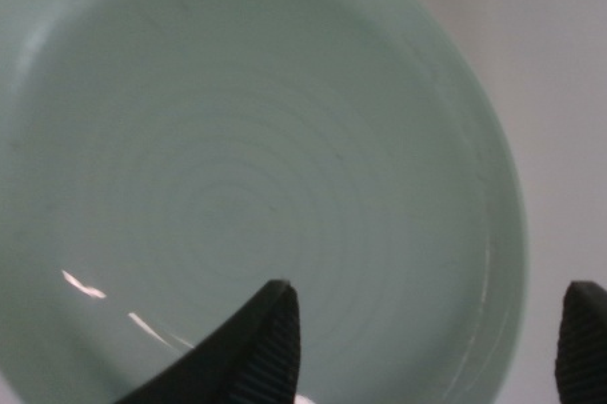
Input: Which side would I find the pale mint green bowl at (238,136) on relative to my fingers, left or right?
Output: Left.
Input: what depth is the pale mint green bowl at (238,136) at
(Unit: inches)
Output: 7.1 inches.
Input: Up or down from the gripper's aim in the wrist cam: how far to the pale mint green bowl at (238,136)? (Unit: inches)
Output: Up by 0.7 inches.
